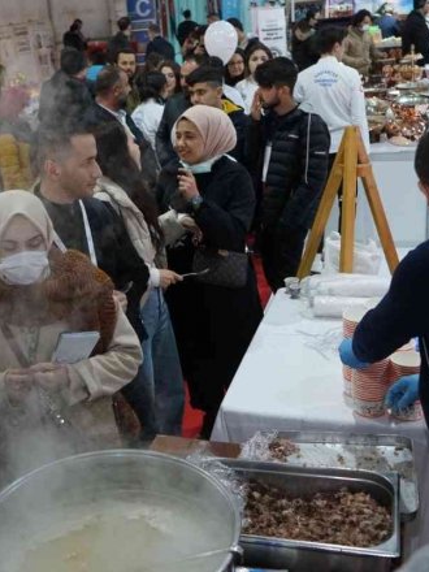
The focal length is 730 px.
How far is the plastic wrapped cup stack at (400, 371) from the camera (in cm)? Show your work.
Opposite edges: (405, 348), (403, 420)
True size ≈ 21.9 cm
Apparent size = sqrt((405 - 403)^2 + (420 - 348)^2) = 72 px
Depth = focal length * true size / apparent size = 730 * 21.9 / 72 = 222.0 cm
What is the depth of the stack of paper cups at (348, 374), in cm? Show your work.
Opposite edges: (358, 305), (347, 404)
True size ≈ 32.2 cm
Apparent size = sqrt((358 - 347)^2 + (404 - 305)^2) = 100 px
Depth = focal length * true size / apparent size = 730 * 32.2 / 100 = 235.1 cm
